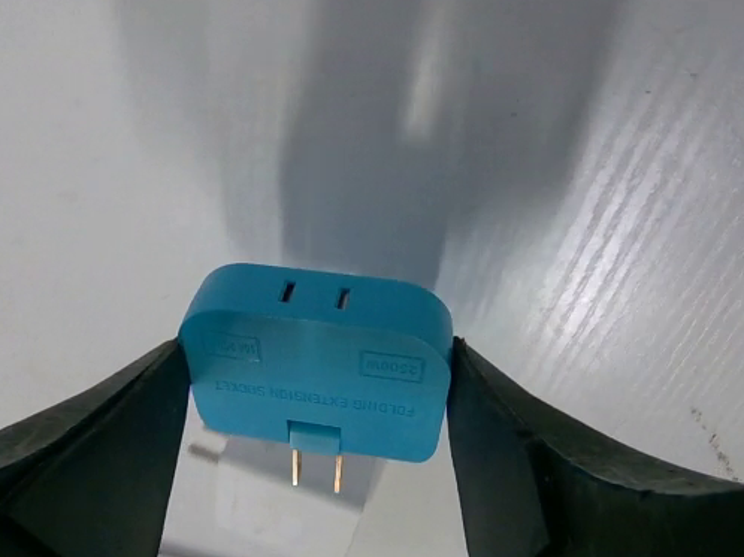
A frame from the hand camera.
Can you estimate how wide the blue plug actually is?
About 6cm.

Work out how far the blue plug is from the camera's viewpoint.
The camera is 13cm from the blue plug.

